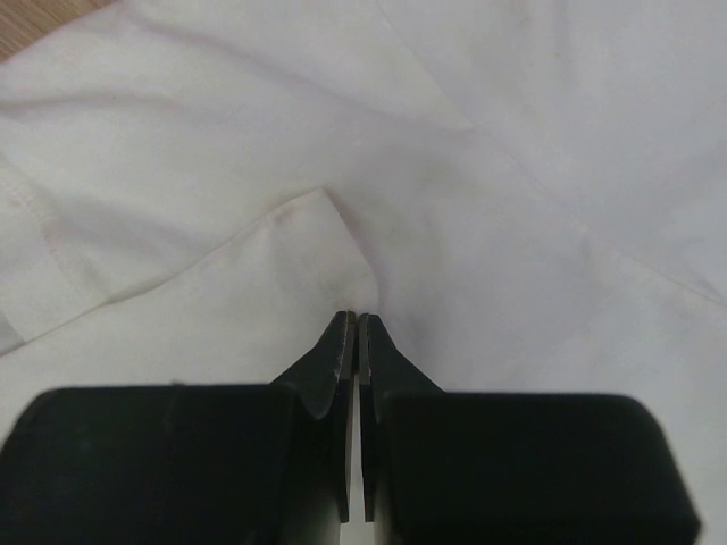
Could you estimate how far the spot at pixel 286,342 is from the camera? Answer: 15.9cm
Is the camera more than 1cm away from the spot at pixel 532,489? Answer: Yes
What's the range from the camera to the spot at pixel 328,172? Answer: 15.2cm
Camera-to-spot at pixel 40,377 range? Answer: 15.6cm
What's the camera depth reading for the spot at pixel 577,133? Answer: 15.7cm
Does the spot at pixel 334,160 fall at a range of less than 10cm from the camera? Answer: No
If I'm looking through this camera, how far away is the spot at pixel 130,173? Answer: 15.0cm
